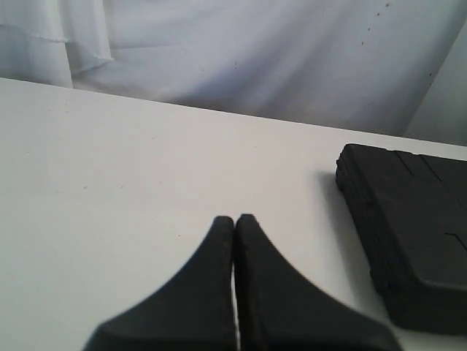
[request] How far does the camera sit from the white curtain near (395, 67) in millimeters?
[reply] 860 mm
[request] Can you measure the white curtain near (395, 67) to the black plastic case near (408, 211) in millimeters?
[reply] 577 mm
